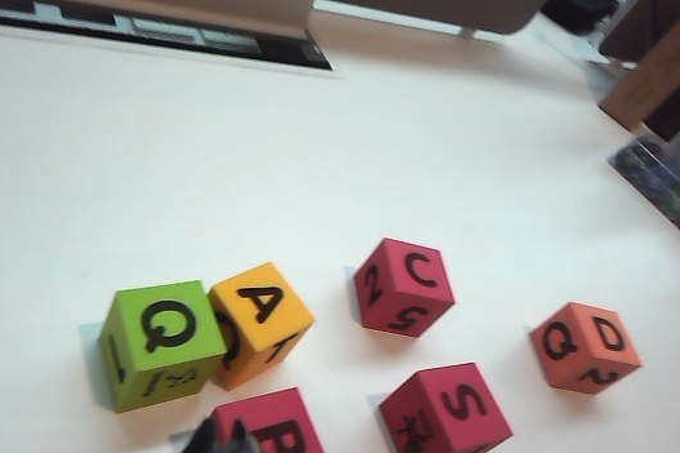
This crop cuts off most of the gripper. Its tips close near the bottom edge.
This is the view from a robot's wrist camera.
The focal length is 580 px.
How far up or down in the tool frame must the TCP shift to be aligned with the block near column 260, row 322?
down by 14.9 centimetres
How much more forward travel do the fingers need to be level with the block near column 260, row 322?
20.7 centimetres
